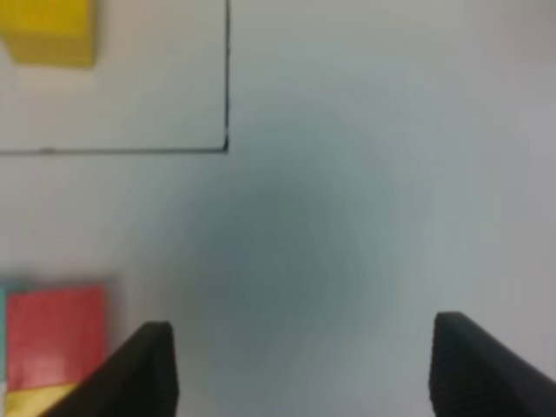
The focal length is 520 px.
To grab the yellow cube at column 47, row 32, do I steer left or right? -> Left.
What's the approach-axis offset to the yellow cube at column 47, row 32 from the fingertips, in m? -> 0.143 meters.
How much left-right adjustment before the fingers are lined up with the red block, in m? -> Left 0.096 meters.
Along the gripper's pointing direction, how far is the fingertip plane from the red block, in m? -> 0.084 meters.
